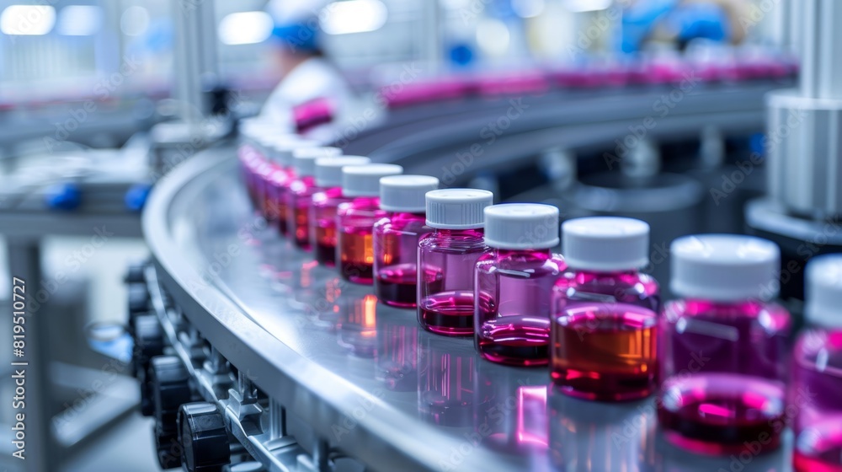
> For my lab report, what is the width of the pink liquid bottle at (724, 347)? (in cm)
approx. 4.0 cm
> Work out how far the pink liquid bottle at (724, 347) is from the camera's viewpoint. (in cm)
approx. 42.0 cm
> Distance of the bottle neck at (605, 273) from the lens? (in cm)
approx. 45.9 cm
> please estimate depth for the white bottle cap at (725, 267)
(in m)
approx. 0.408 m
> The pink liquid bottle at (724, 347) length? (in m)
approx. 0.072 m
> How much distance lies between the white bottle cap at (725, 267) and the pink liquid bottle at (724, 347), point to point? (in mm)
approx. 29 mm
